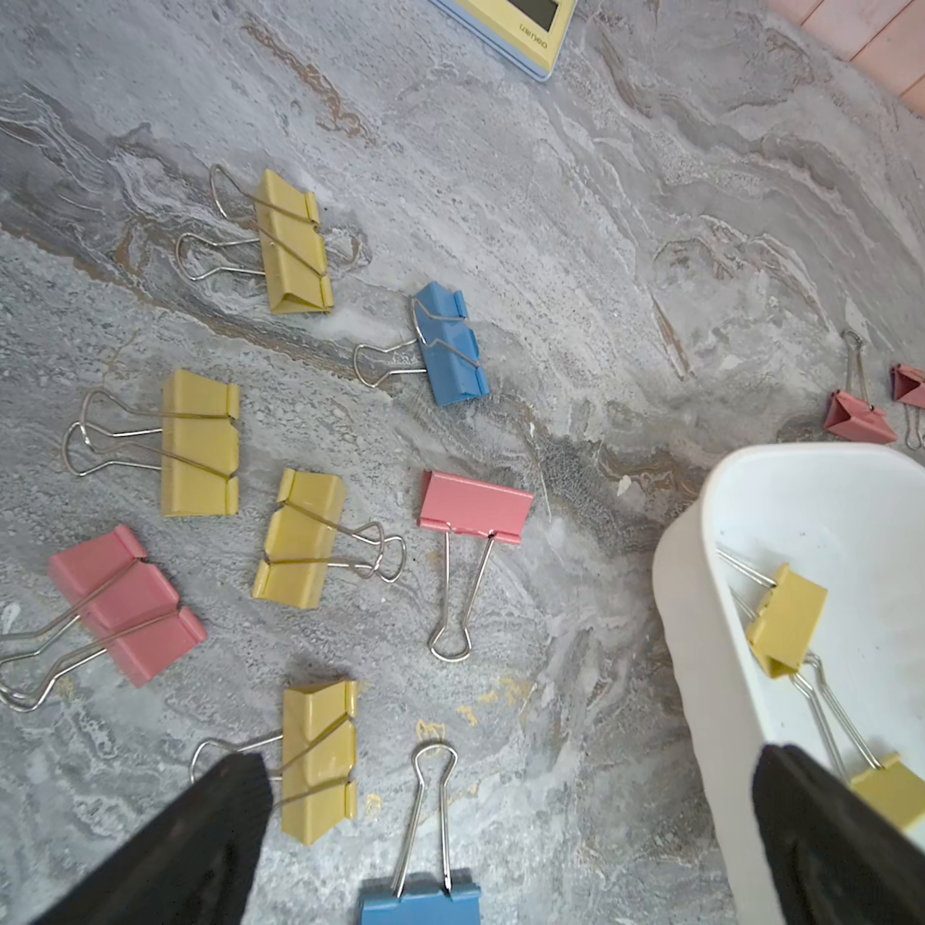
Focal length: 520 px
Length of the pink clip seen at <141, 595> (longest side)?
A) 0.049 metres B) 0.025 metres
A) 0.049 metres
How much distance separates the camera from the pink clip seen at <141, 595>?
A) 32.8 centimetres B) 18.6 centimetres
B) 18.6 centimetres
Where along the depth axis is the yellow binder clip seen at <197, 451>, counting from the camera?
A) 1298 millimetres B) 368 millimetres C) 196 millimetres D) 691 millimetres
C) 196 millimetres
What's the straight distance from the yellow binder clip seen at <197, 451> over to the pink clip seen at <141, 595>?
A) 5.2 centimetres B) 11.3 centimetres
A) 5.2 centimetres
